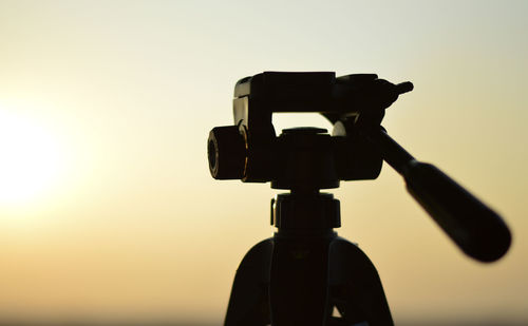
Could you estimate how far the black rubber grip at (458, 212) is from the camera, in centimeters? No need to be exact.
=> 52 cm.
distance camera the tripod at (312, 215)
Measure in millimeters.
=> I'd say 734 mm.
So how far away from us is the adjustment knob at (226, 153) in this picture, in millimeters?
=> About 726 mm.
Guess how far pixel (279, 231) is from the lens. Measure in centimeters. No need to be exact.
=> It's 75 cm away.
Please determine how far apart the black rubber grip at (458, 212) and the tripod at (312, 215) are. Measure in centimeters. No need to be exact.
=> 22 cm
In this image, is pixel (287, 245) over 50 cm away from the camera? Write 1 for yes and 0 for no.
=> 1
